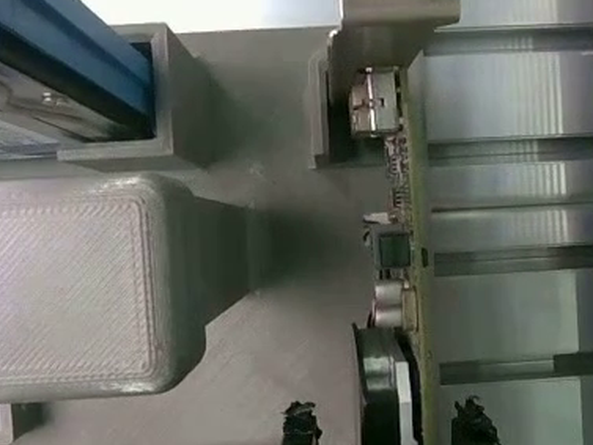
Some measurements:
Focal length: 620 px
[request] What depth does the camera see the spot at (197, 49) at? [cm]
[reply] 22.1
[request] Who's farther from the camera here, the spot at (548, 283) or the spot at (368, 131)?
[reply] spot at (548, 283)
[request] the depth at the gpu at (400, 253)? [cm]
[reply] 14.0
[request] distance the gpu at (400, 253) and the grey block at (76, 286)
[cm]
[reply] 8.0
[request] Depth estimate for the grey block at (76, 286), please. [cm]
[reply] 7.8
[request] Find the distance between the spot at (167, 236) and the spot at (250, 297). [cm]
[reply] 14.2
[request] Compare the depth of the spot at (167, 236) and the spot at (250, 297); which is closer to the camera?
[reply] spot at (167, 236)
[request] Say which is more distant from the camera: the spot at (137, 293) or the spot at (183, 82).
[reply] spot at (183, 82)
